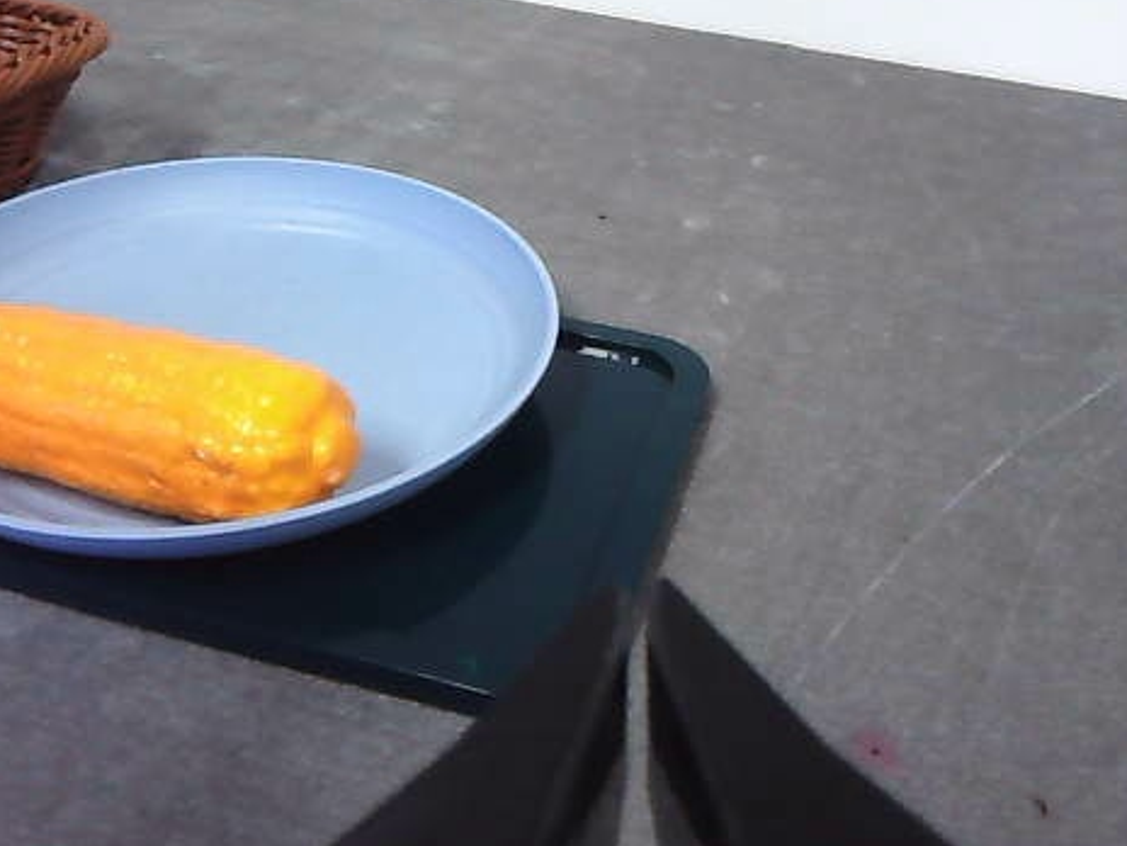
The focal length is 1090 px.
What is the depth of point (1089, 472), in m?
0.35
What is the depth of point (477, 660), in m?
0.26
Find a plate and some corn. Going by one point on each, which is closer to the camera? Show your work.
Plate: pixel (365, 273), depth ≈ 38.9 cm
Corn: pixel (156, 419), depth ≈ 26.2 cm
Depths: 26.2 < 38.9
Closer to the camera: corn
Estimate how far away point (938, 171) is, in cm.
55.4
